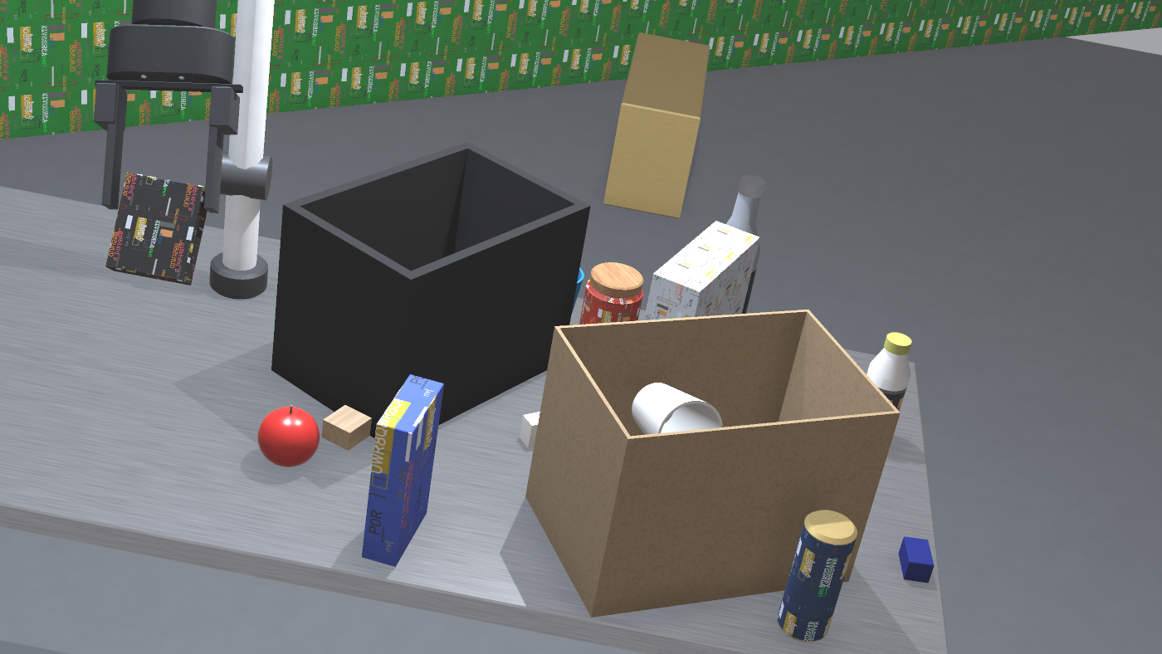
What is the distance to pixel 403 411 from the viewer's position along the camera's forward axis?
1632mm

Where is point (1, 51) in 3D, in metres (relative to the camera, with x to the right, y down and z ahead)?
(-1.422, -0.677, 4.083)

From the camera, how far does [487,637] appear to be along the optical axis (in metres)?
2.90

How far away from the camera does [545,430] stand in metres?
1.75

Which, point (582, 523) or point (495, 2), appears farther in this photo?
point (495, 2)

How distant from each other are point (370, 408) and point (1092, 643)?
183.4cm

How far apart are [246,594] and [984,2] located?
3.93 metres

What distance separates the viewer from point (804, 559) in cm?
164.0

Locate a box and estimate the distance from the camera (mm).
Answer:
[158, 229], 1476 mm

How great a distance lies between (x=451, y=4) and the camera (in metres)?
4.70

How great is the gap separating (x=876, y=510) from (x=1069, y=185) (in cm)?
336.6

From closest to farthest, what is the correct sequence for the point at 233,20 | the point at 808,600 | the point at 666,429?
1. the point at 808,600
2. the point at 666,429
3. the point at 233,20

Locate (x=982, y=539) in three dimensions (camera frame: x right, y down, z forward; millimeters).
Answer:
(815, 431, 3381)

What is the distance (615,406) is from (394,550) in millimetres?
289

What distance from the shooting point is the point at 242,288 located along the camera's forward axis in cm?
206.8

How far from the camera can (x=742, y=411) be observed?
6.122 feet

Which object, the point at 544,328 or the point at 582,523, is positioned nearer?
the point at 582,523

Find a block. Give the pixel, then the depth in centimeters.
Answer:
[915,559], 179.1 centimeters

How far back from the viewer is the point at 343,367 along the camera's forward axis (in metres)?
1.87
